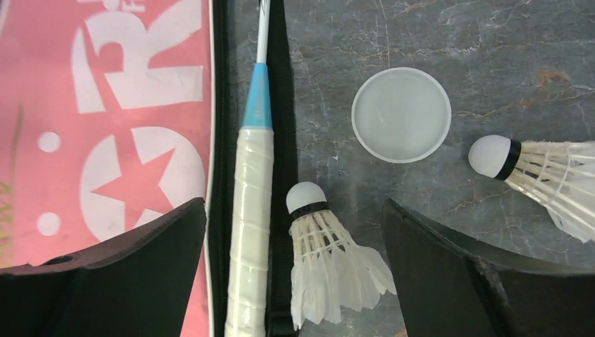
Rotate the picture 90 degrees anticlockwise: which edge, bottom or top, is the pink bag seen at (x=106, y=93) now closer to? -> bottom
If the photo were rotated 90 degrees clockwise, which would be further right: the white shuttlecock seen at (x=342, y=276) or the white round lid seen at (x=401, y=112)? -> the white round lid
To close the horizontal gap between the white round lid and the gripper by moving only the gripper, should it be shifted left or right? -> right
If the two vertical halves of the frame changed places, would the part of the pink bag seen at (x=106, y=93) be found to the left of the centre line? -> no
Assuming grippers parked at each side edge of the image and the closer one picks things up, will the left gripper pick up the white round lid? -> no
